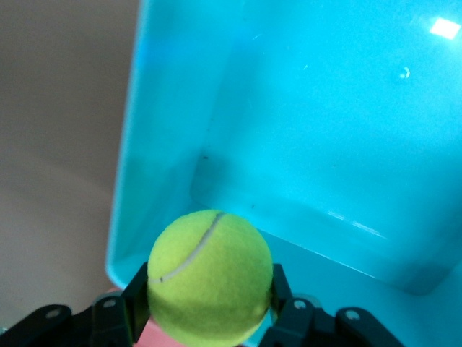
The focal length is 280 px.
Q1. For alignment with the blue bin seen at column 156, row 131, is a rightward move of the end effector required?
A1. Nope.

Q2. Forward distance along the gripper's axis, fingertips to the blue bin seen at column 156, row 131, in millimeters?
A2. 9

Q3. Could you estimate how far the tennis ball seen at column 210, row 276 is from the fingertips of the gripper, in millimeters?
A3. 50

